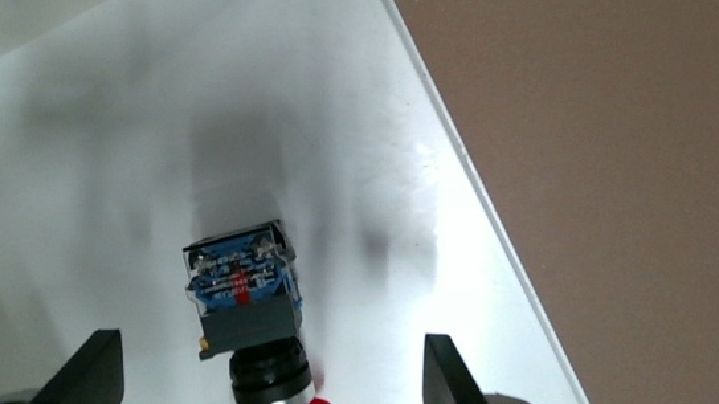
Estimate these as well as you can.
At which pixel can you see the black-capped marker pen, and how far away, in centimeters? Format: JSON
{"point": null, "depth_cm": null}
Where in the image can you see a button? Format: JSON
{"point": [249, 343]}
